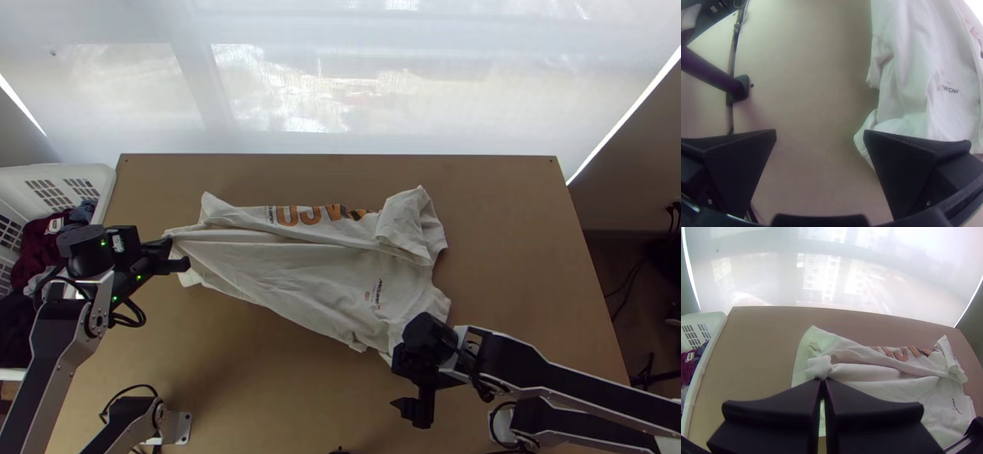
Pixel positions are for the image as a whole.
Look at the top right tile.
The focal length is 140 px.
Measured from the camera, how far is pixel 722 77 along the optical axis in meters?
0.159

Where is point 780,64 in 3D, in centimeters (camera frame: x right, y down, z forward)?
(-8.2, -7.9, 21.3)

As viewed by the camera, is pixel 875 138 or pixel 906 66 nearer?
pixel 875 138

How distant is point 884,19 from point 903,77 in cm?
8.7

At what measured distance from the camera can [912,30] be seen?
0.147 meters

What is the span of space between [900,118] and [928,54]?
89mm

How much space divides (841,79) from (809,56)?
0.203 ft

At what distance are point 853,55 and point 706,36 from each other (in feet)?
1.375

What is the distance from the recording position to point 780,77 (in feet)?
0.685

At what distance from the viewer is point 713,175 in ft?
0.132

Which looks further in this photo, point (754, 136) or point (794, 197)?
point (794, 197)

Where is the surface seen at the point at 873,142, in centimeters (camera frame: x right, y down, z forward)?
(3.0, 2.1, 10.0)

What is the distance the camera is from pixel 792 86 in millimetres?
206

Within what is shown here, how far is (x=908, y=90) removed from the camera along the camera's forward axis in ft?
0.482

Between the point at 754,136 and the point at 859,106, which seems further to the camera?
the point at 859,106

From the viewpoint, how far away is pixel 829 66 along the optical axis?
206 millimetres

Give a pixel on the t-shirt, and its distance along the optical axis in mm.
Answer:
(909,63), 147 mm

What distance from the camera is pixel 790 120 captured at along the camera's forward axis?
7.80 inches
